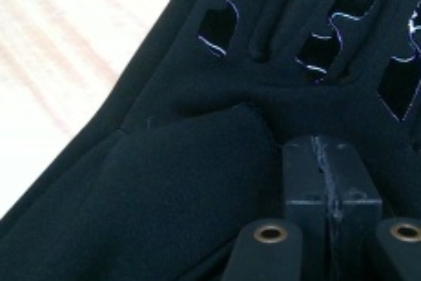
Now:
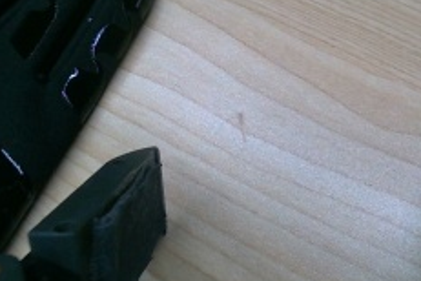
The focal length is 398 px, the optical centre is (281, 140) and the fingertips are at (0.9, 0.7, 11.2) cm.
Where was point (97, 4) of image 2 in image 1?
out of view
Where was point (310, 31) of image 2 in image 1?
out of view
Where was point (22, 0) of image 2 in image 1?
[376, 41]
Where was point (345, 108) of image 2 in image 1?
out of view
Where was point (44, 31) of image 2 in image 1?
[415, 87]
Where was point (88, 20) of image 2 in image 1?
out of view
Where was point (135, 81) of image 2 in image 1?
out of view
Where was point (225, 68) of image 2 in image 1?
out of view
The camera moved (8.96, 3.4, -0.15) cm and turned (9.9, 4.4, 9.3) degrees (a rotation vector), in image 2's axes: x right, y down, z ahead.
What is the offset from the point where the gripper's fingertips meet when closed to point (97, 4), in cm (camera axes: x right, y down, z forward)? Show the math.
Same point in image 1: out of view, so can't triangulate
Depth ≈ 12.7 cm
Right of the camera = (x - centre x) · depth / focal length = (97 - 281) · 12.7 / 398 = -5.9 cm
Down from the camera = (y - centre y) · depth / focal length = (4 - 140) · 12.7 / 398 = -4.3 cm
From the fingertips = (right, down, depth) - fingertips = (-5.9, -4.3, 12.7) - (0.9, 0.7, 11.2) = (-6.8, -5.0, 1.5) cm
If I closed now, would that point be between the fingertips? no
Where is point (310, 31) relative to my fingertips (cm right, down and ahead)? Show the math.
Same point in image 1: out of view, so can't triangulate
Depth ≈ 13.5 cm
Right of the camera = (x - centre x) · depth / focal length = (310 - 281) · 13.5 / 398 = 1.0 cm
Down from the camera = (y - centre y) · depth / focal length = (31 - 140) · 13.5 / 398 = -3.7 cm
From the fingertips = (right, down, depth) - fingertips = (1.0, -3.7, 13.5) - (0.9, 0.7, 11.2) = (0.1, -4.4, 2.3) cm
If I closed now, would that point be between the fingertips? no
